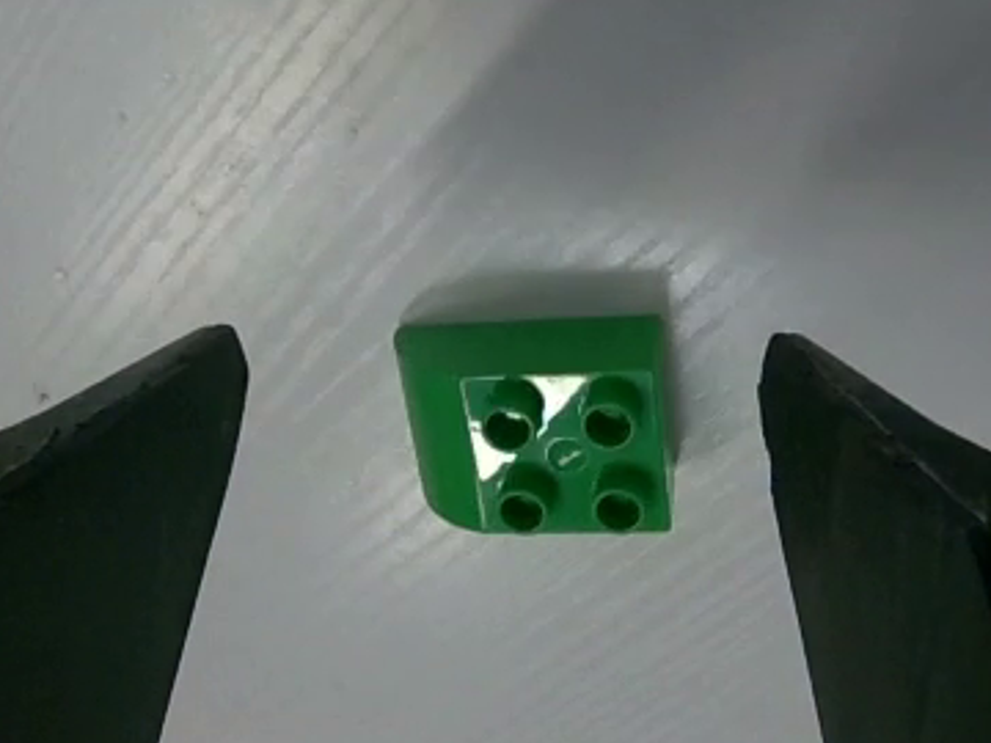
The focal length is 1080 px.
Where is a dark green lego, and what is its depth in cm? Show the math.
Location: (543, 436)
Edge pixels: (415, 433), (668, 422)
Size in the image = sqrt((668 - 415)^2 + (433 - 422)^2) = 253 px
Real size: about 4.5 cm
Depth = focal length * real size / size in the image = 1080 * 4.5 / 253 = 19.2 cm
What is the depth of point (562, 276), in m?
0.188
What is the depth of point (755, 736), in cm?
22.0
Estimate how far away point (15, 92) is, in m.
0.191
